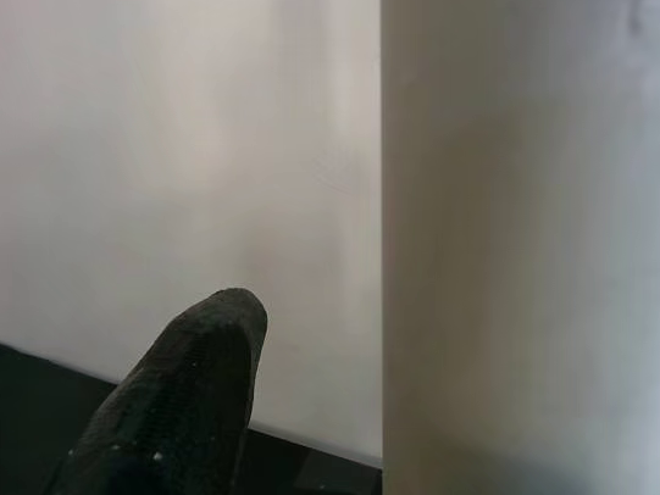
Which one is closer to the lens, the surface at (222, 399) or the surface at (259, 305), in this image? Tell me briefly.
the surface at (222, 399)

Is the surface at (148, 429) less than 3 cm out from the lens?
No

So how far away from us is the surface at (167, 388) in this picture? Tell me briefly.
Its depth is about 6.8 cm.

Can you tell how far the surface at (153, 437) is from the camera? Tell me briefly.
It's roughly 6.3 cm from the lens.

